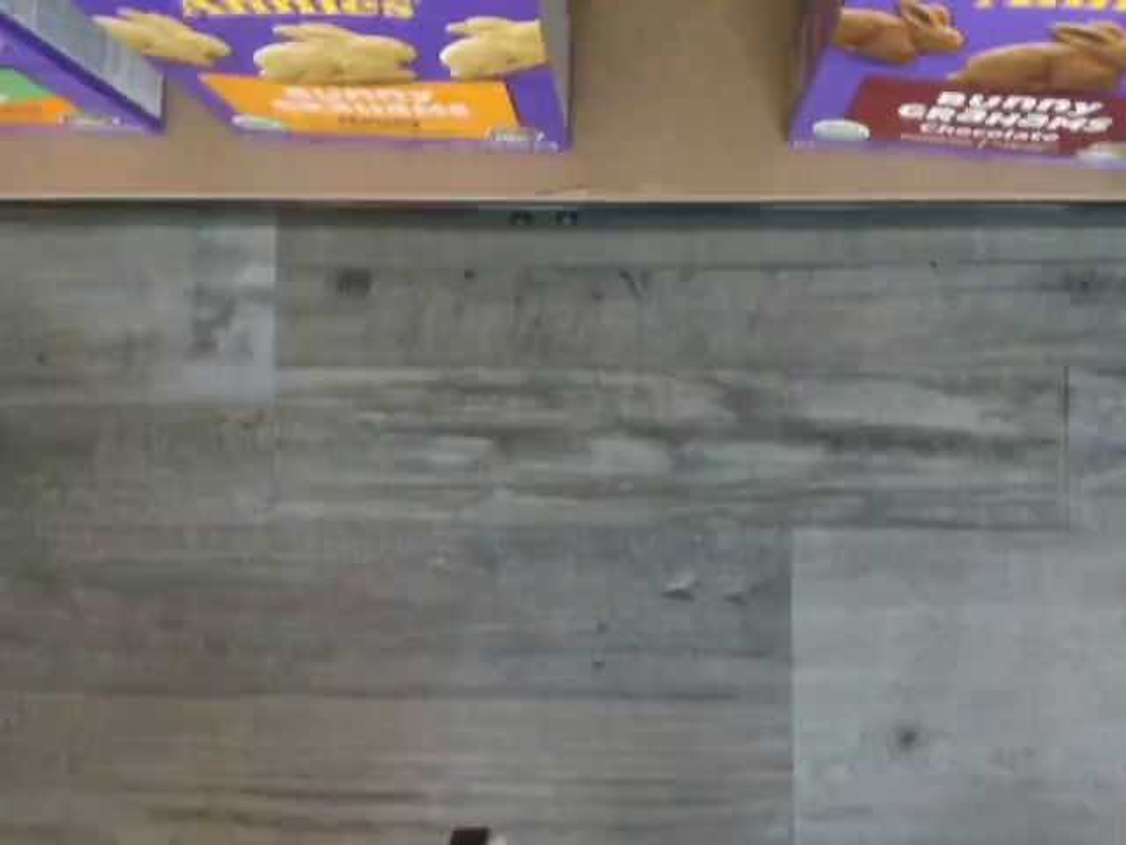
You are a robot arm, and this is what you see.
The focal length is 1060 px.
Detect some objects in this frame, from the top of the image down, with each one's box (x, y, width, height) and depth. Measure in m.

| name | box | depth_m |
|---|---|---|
| purple cracker box | [790, 0, 336, 167] | 0.338 |
| purple cracker box | [79, 0, 491, 151] | 0.348 |
| purple cracker box | [0, 0, 162, 132] | 0.371 |

